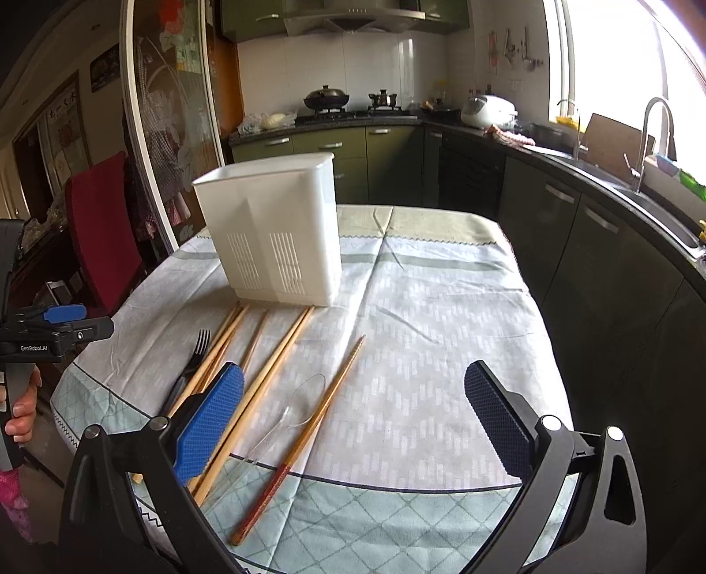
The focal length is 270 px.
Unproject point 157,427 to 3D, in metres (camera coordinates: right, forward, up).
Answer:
(-0.061, 0.062, -0.043)

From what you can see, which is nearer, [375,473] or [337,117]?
[375,473]

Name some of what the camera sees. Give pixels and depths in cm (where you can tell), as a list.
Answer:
- pale patterned cloth [433,336]: 26.5 cm
- sink [653,208]
- red-tipped chopstick [309,433]: 19.4 cm
- black plastic fork [190,367]: 24.5 cm
- white slotted utensil holder [274,230]: 24.9 cm
- clear plastic spoon [300,402]

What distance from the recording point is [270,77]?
1.576 m

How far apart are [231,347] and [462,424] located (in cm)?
23.9

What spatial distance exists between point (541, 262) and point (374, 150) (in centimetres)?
127.1

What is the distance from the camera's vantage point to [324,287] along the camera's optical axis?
289mm

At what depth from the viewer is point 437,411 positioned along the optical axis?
0.664 feet

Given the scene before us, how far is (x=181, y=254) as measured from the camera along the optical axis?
44.4cm

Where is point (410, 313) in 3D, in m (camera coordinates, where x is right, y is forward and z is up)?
(0.065, 0.291, -0.024)

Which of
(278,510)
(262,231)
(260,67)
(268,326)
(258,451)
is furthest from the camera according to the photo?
(260,67)

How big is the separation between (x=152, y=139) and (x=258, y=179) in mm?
896

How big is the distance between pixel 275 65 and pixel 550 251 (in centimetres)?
220.7

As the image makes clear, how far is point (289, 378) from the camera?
0.239m

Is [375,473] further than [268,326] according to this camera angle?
No

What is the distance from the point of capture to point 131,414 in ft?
0.648

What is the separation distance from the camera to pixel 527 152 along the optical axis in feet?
2.368

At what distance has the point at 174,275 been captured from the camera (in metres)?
0.394
